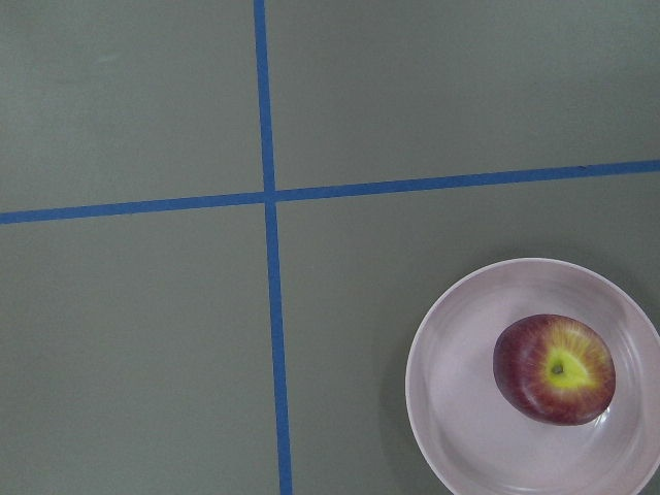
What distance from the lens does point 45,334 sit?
413mm

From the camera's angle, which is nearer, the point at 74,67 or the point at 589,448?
the point at 589,448

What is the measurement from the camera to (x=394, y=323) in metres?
0.400

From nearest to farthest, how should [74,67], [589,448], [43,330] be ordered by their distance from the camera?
[589,448] < [43,330] < [74,67]

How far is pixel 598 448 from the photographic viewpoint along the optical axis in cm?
37.3

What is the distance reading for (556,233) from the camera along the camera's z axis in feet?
1.321

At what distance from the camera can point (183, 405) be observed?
39.9 centimetres

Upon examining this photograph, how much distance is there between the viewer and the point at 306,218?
41.5 centimetres

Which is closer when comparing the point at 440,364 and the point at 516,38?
the point at 440,364

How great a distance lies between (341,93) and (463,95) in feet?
0.352

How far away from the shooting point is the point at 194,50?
0.440m

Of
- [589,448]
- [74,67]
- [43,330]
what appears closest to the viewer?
[589,448]

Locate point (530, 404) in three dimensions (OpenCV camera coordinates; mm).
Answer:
(134, 103, 319)

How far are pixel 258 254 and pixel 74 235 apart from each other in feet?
0.542

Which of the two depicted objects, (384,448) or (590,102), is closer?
(384,448)

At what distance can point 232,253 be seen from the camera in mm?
414

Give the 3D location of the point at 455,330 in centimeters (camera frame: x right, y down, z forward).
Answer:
(10.2, 6.6, 38.9)

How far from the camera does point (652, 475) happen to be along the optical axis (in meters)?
0.373

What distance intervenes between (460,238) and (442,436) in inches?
6.34

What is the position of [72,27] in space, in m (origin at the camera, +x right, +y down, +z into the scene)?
(-0.243, -0.210, 0.450)

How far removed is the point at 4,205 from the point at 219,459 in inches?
11.64

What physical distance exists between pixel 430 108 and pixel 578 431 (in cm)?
29.2

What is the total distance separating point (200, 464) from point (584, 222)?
0.377m
